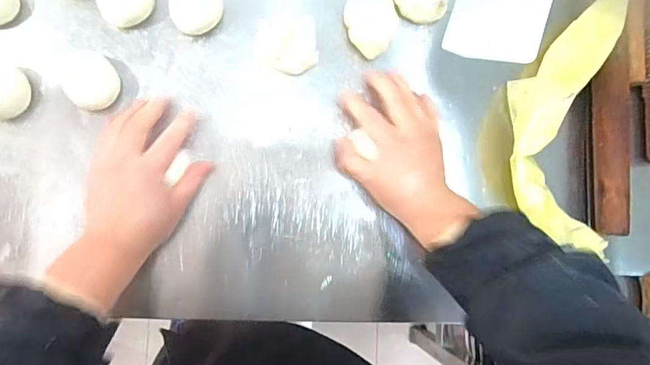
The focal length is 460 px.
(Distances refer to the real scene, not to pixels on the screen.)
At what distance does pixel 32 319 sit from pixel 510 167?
44.9 cm

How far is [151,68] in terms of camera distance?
0.454 m

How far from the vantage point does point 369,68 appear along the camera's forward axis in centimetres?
48.2

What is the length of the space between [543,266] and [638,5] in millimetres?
378

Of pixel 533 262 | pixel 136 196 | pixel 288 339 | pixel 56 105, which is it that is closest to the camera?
pixel 533 262

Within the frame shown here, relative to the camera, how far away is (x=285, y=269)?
45.9 centimetres

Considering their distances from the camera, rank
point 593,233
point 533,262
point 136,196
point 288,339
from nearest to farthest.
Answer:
point 533,262, point 136,196, point 593,233, point 288,339

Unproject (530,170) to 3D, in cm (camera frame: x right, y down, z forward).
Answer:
(20.7, -1.2, 47.2)

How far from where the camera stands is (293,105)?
1.562 ft

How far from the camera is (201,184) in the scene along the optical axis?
17.58 inches

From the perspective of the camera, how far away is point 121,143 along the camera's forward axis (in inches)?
16.00

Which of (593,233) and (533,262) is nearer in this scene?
(533,262)

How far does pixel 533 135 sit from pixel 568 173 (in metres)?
0.112

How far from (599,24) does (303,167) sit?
1.129 ft

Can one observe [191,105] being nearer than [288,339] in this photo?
Yes

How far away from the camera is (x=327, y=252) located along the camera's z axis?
1.533 ft

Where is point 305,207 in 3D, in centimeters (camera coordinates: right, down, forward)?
(-2.0, 2.6, 46.5)

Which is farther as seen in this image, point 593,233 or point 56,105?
point 593,233

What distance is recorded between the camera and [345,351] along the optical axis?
24.03 inches

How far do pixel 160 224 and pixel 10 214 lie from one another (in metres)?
0.148

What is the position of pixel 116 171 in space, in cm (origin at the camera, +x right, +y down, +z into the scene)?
(-17.9, -0.9, 39.5)

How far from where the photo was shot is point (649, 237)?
20.88 inches

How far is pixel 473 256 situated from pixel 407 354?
1012mm
